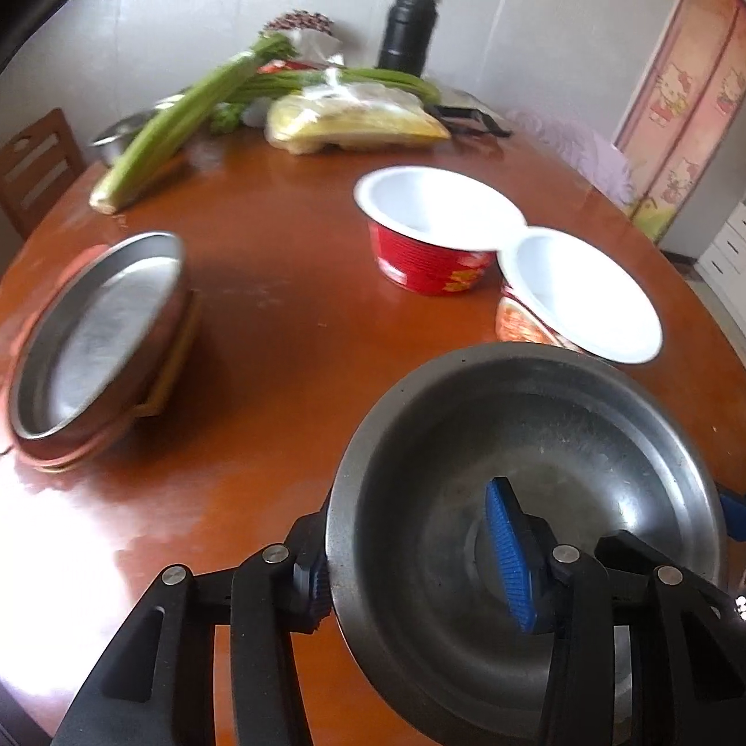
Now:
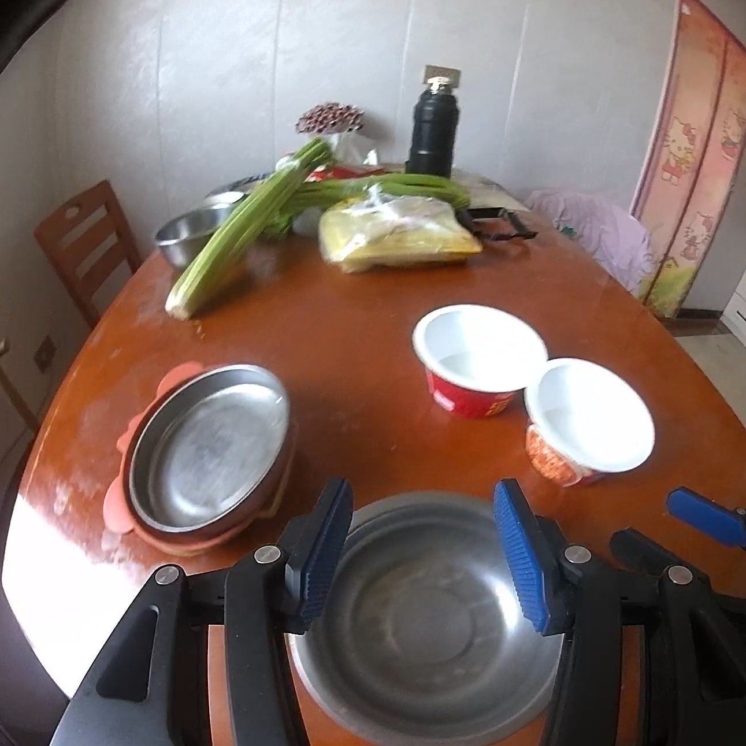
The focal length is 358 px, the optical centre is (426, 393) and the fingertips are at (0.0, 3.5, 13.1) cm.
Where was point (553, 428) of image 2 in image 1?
[536, 298]
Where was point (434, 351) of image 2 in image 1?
[383, 208]
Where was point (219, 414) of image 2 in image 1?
[118, 296]
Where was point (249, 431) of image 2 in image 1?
[144, 308]
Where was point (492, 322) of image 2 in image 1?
[458, 184]
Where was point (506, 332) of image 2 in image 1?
[474, 195]
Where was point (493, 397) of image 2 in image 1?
[454, 258]
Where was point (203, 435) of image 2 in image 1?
[98, 324]
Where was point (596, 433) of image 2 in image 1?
[589, 318]
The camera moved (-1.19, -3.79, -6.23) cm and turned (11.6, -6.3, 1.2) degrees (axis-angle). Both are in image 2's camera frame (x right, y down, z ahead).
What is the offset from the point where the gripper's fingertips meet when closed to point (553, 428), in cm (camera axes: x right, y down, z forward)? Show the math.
Match in image 1: (536, 298)
Lens distortion: too large to triangulate
Estimated depth ~ 28.8 cm
Right of the camera ~ 10.7 cm
Down from the camera ~ 2.9 cm
From the fingertips = (right, down, depth) - fingertips = (10.7, 2.9, 28.8) - (0.0, 3.5, 13.1) = (10.7, -0.6, 15.7) cm
Is that point where the fingertips would close? no
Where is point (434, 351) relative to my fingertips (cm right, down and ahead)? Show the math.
Match in image 1: (383, 208)
Lens distortion: too large to triangulate
Estimated depth ~ 30.9 cm
Right of the camera = (x - centre x) * depth / focal length = (434 - 426) * 30.9 / 358 = 0.7 cm
Down from the camera = (y - centre y) * depth / focal length = (351 - 393) * 30.9 / 358 = -3.6 cm
From the fingertips = (right, down, depth) - fingertips = (0.7, -3.6, 30.9) - (0.0, 3.5, 13.1) = (0.7, -7.1, 17.8) cm
Is that point where the fingertips would close? no
